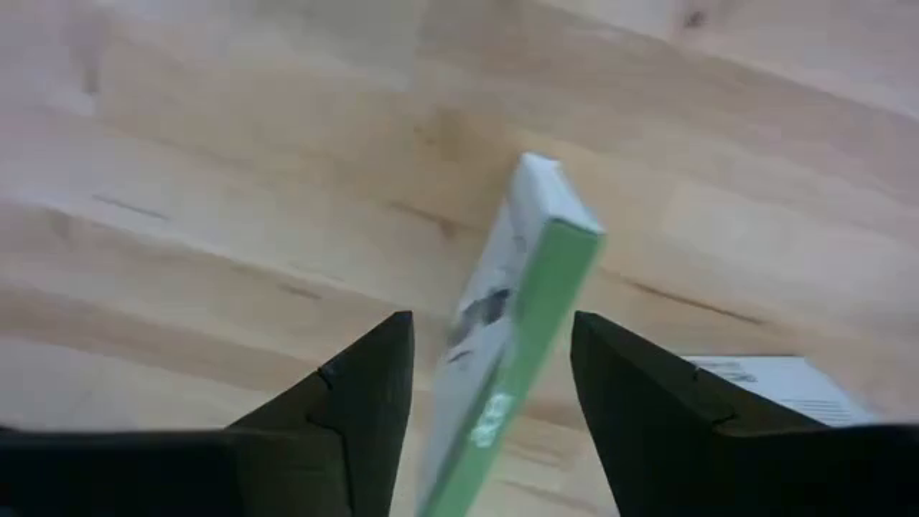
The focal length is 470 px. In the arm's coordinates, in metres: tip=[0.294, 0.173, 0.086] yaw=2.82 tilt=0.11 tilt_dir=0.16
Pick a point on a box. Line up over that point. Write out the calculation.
Box: pixel (519, 323)
Spot straight below the gripper: (503, 312)
Gap right in the image ≈ 0.003 m
Gap up in the image ≈ -0.001 m
Image right, in the arm's axes = (cos(yaw), sin(yaw)) = (cos(2.82), sin(2.82)) = (-0.949, 0.316)
Image up, in the arm's axes = (-sin(yaw), cos(yaw)) = (-0.316, -0.949)
Move = gap right × image right + gap up × image up = 0.003 × (-0.949, 0.316) + (-0.001) × (-0.316, -0.949) = (-0.003, 0.002) m
New position = tip + move = (0.294, 0.173) + (-0.003, 0.002) = (0.291, 0.175) m
Distance to move = √((-0.003)² + 0.002²) = 0.004 m
Lined up already (within 0.02 m)? 0.004 < 0.02, so yes
